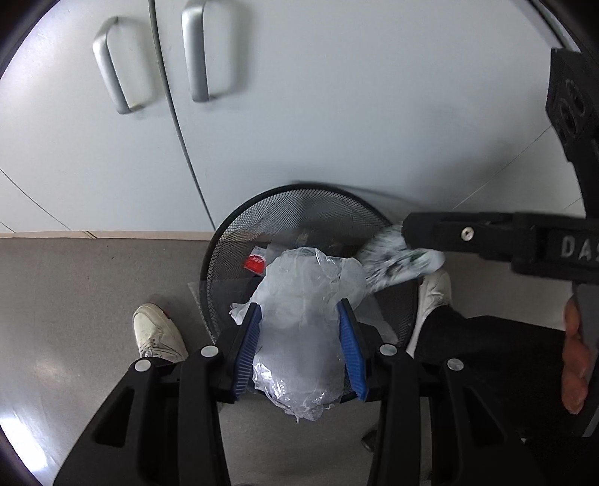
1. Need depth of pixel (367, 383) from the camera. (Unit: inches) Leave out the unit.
2.4
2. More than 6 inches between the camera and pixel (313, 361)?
No
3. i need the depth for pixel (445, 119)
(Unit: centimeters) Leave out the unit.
15.1
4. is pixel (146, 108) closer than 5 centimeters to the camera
No
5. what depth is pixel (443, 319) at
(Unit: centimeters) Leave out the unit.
40.8
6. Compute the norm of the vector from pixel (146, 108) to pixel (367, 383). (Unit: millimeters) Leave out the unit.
225
